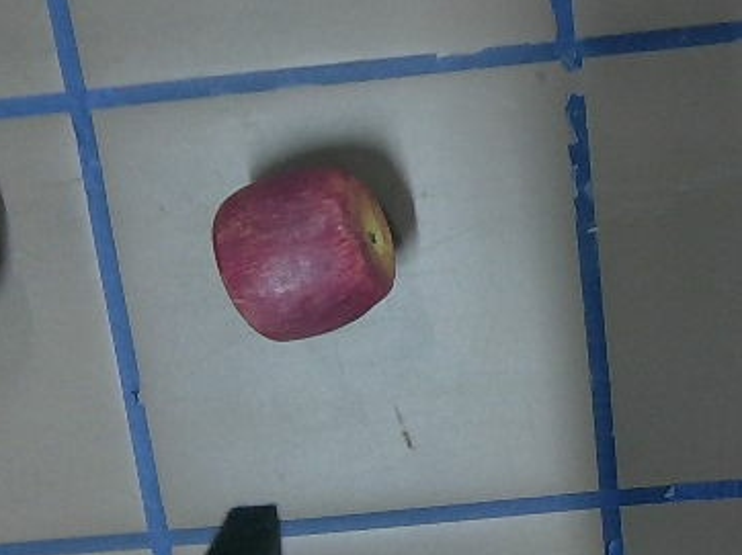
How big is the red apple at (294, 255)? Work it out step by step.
Actual span ≈ 7.6 cm
Endpoints: (222, 279), (385, 225)
Span in pixels = sqrt((385 - 222)^2 + (279 - 225)^2) = 172 px
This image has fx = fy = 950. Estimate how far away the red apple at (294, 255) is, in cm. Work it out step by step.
Depth = focal length * actual span / span in pixels = 950 * 7.6 / 172 = 42.0 cm
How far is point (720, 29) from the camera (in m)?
0.451
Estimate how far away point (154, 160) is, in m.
0.467
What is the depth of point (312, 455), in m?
0.498
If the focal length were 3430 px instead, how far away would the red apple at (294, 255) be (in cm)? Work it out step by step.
Depth = focal length * actual span / span in pixels = 3430 * 7.6 / 172 = 151.6 cm
